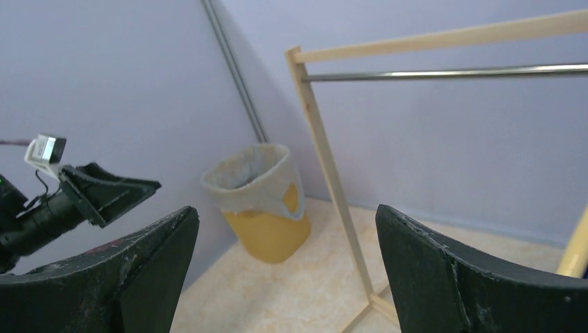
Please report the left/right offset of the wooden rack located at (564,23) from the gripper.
right 7.1 inches
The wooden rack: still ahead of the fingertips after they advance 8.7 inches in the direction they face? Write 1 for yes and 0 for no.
0
